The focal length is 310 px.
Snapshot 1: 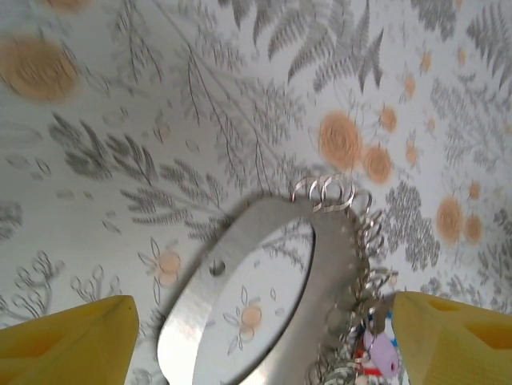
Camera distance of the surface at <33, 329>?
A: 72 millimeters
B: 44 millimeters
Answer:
A
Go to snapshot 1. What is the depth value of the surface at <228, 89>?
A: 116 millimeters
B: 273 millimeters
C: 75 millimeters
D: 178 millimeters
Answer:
D
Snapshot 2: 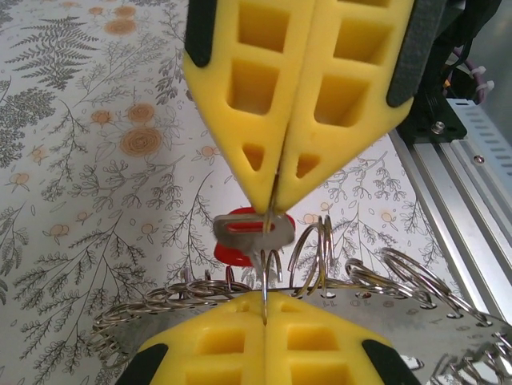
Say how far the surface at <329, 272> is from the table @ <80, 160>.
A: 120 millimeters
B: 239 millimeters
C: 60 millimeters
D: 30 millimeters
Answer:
B
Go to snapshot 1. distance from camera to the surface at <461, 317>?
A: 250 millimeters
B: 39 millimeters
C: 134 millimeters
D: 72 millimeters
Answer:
D
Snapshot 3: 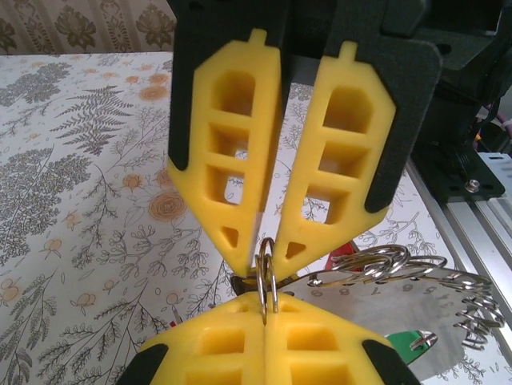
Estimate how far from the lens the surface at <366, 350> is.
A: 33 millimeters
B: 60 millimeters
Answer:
B
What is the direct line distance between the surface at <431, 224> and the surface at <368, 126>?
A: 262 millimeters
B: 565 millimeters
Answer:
A
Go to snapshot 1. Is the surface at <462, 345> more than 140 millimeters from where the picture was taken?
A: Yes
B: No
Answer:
B
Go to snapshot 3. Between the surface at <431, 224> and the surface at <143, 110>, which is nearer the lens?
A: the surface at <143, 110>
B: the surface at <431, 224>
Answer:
B
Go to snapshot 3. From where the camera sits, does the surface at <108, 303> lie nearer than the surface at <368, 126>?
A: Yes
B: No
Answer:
B
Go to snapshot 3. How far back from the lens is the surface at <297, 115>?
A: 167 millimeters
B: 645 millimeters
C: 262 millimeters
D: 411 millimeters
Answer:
D
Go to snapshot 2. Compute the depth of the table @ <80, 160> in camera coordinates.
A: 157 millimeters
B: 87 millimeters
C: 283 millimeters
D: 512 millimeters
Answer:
C
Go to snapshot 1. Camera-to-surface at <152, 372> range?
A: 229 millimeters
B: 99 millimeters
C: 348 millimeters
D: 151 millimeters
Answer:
D
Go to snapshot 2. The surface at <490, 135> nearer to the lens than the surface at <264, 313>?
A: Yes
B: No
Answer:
B
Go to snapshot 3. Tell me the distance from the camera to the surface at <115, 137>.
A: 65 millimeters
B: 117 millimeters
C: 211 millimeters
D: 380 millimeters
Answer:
D
